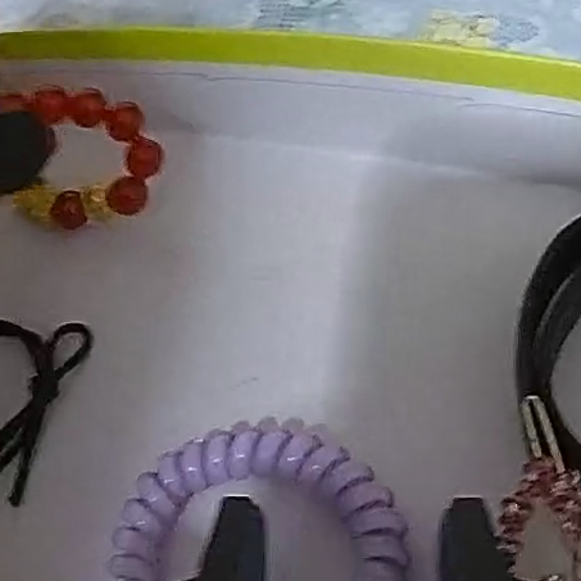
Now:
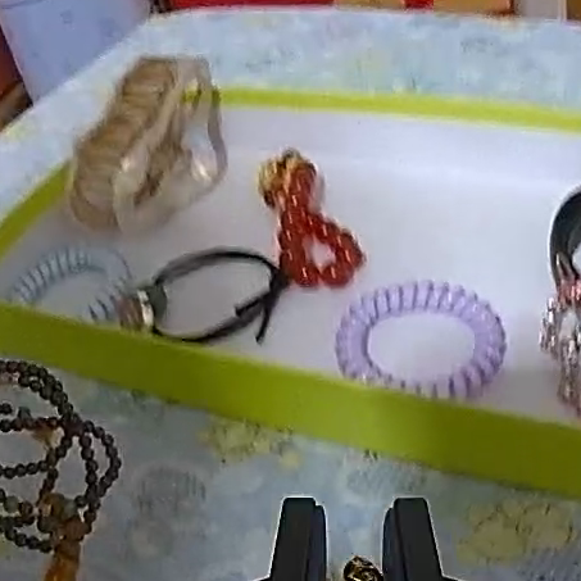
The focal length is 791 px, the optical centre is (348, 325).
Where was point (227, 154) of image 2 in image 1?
hidden
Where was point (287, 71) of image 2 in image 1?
out of view
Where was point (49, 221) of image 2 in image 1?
out of view
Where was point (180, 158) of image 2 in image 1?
out of view
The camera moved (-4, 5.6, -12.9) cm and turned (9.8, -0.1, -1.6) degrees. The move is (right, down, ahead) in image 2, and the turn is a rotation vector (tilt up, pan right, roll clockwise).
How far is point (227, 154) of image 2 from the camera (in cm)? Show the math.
In image 1: hidden, so can't triangulate
Depth by eye ≈ 36.3 cm
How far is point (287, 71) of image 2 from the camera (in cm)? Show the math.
In image 1: out of view, so can't triangulate
Depth by eye ≈ 42.7 cm
